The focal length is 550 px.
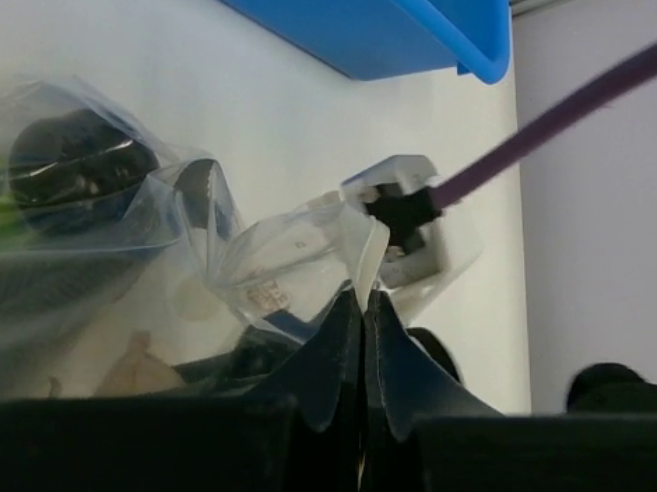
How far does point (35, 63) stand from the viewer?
27.8cm

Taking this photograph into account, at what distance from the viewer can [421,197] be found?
0.166 meters

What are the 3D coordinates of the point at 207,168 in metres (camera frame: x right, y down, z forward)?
(-0.075, -0.048, 0.344)

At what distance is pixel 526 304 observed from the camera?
714 mm

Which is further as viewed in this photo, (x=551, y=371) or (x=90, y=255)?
(x=551, y=371)

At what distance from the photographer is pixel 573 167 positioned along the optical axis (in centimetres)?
73.1

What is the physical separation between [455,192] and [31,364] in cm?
20.3

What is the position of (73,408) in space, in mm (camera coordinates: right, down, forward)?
(-16, 10, 36)

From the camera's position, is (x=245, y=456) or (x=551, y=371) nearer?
(x=245, y=456)

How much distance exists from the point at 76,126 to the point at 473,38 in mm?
305

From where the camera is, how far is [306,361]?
0.096 m

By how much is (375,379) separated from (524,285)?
680 mm

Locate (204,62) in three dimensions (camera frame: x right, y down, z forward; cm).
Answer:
(-8.0, -12.0, 35.8)

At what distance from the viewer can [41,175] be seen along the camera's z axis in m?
0.269

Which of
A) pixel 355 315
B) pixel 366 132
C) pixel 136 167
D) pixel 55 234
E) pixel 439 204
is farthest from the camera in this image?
pixel 366 132

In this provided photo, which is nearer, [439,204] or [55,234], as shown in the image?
[439,204]

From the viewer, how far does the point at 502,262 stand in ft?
2.207

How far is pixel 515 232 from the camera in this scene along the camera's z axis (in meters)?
0.711

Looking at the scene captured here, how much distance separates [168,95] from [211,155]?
1.74 inches

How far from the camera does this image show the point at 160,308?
306 mm

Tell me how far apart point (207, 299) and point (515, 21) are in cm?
72.3

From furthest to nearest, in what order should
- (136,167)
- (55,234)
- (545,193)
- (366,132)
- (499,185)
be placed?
(545,193), (499,185), (366,132), (136,167), (55,234)

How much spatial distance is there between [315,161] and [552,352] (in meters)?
0.464
